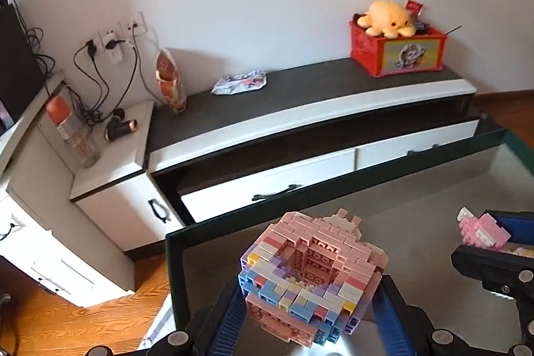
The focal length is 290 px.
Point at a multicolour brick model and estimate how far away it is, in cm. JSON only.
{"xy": [317, 262], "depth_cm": 11.2}
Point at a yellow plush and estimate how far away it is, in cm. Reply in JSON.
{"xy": [387, 17], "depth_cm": 78.3}
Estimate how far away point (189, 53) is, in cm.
85.6
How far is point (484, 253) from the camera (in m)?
0.118
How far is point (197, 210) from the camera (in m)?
0.916
